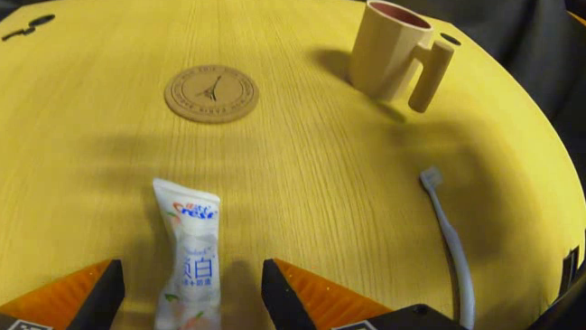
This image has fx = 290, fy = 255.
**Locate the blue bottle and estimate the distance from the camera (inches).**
Not in the image

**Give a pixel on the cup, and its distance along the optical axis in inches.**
column 396, row 54, 10.6 inches

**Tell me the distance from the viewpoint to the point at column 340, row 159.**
9.8 inches

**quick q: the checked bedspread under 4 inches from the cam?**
Not in view

